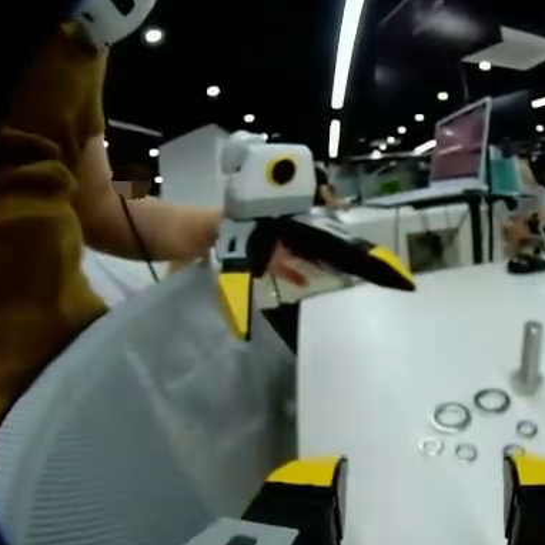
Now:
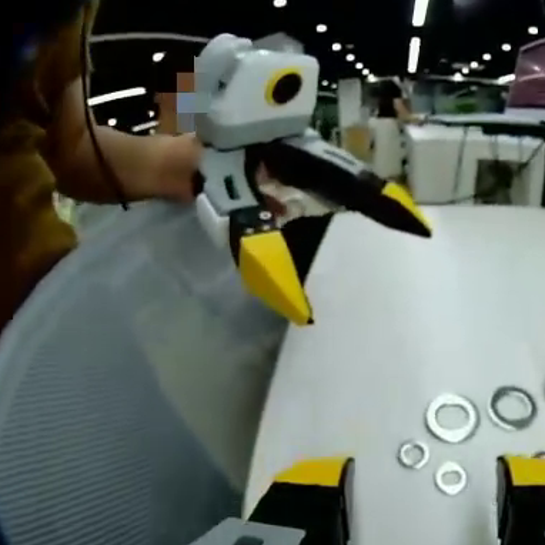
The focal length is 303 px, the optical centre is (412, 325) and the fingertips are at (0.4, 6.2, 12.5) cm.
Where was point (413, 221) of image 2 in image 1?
[398, 278]
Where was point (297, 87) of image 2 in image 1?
[292, 171]
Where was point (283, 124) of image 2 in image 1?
[286, 202]
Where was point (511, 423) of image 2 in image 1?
[493, 410]
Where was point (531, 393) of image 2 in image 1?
[502, 389]
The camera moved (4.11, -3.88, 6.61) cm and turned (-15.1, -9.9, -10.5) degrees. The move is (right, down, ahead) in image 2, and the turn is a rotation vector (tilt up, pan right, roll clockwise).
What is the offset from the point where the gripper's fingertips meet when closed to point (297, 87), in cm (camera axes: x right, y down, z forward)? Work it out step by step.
In image 1: (292, 171)
Lens distortion: too large to triangulate
Depth ≈ 13.7 cm
Right of the camera ≈ -7.3 cm
Down from the camera ≈ -15.1 cm
From the fingertips = (right, down, depth) − fingertips = (-7.3, -15.1, 13.7) − (0.4, 6.2, 12.5) = (-7.7, -21.3, 1.2) cm
Between the fingers? no
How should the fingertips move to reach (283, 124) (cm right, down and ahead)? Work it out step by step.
In image 1: (286, 202)
Lens distortion: too large to triangulate
Depth ≈ 15.7 cm
Right of the camera ≈ -8.7 cm
Down from the camera ≈ -13.5 cm
From the fingertips = (right, down, depth) − fingertips = (-8.7, -13.5, 15.7) − (0.4, 6.2, 12.5) = (-9.1, -19.7, 3.2) cm
Between the fingers? no
